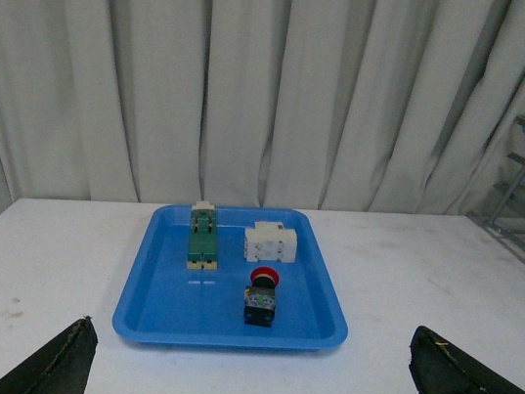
1. How far ahead of the fingertips is the blue tray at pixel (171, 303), measured along the gripper's pointing direction, in meters? Round it.
That'd be 0.32 meters.
2. How far should the hand move laterally to line up with the blue tray, in meters? Round it.
Estimate: 0.06 meters to the left.
